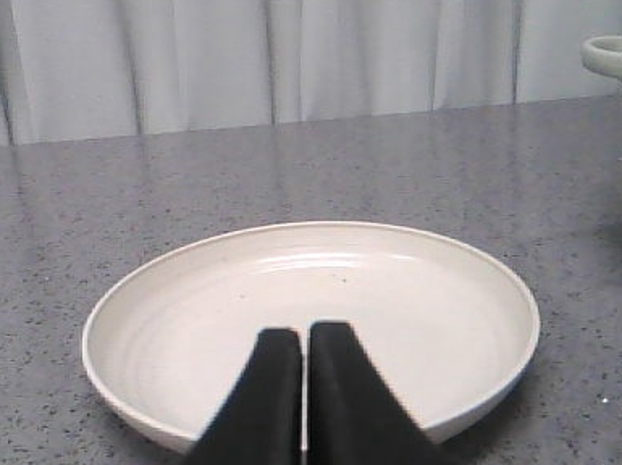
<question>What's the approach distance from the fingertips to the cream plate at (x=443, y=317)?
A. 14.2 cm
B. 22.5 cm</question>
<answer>B.</answer>
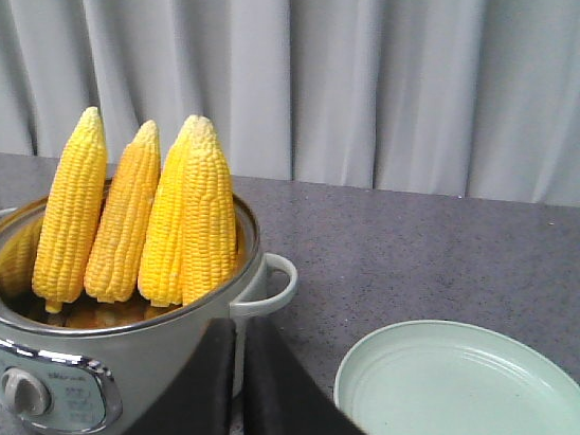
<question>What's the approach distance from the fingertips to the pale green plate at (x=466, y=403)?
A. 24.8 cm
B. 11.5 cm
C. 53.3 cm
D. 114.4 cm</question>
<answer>A.</answer>
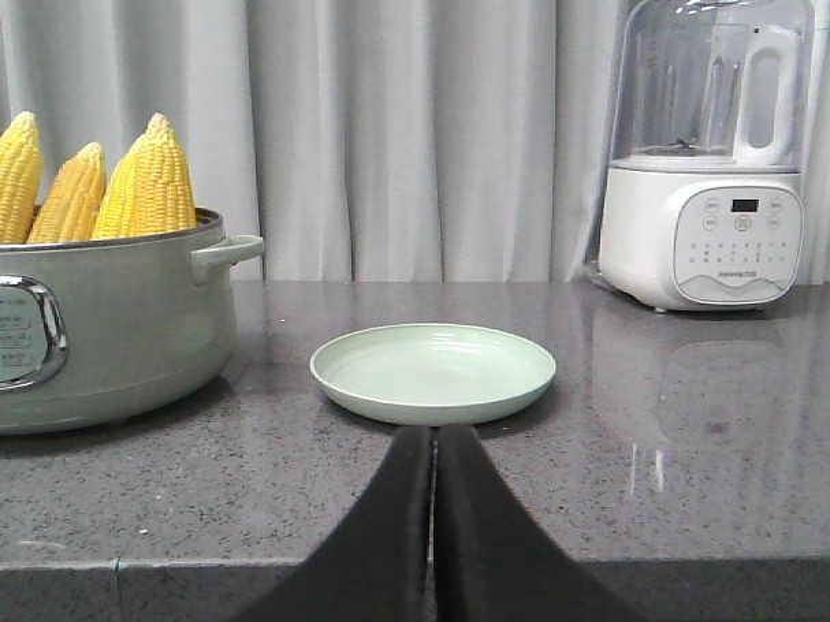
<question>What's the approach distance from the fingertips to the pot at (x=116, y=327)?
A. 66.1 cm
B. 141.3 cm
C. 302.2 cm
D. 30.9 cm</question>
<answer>D.</answer>
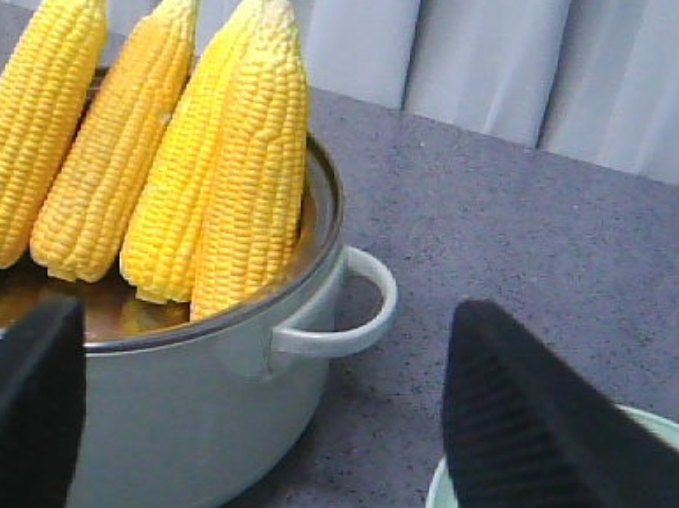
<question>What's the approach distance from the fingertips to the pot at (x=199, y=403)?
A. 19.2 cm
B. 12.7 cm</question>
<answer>A.</answer>
